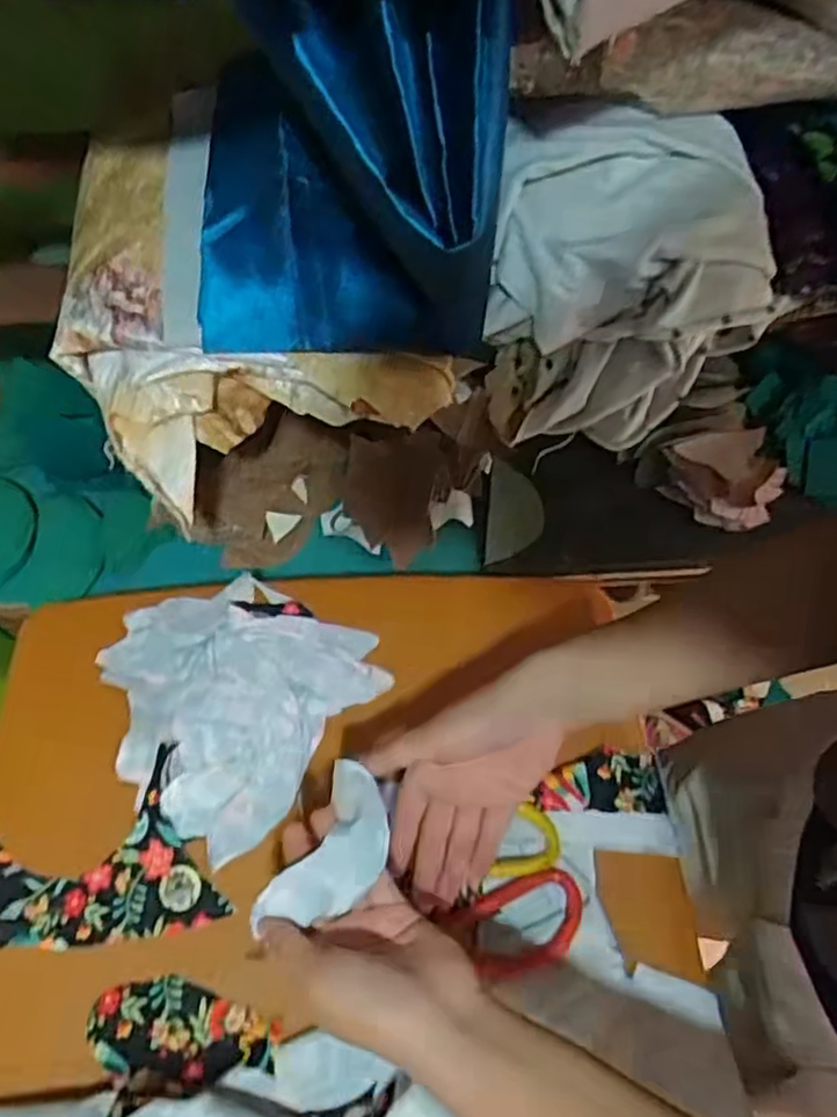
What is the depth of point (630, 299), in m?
0.45
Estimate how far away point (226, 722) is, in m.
0.57
